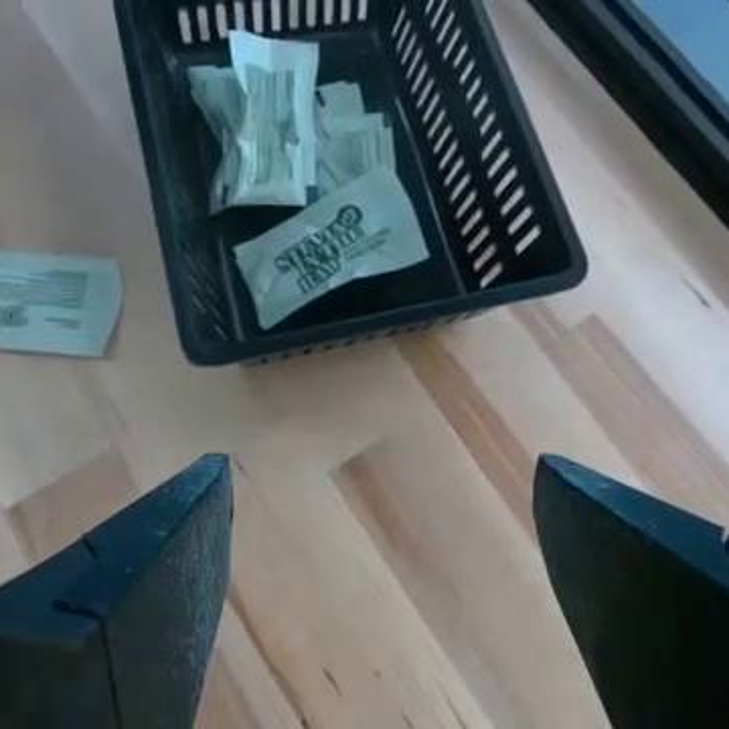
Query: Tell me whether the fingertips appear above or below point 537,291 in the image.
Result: In the image, the fingertips are below point 537,291.
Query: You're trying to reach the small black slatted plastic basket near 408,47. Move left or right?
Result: The answer is right.
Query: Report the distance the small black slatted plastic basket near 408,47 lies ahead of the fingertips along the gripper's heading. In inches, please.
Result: Something like 7.0 inches.
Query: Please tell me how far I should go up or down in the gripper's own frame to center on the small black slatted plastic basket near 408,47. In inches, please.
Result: Move 3.2 inches up.
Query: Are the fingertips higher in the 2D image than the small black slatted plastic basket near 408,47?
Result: No.
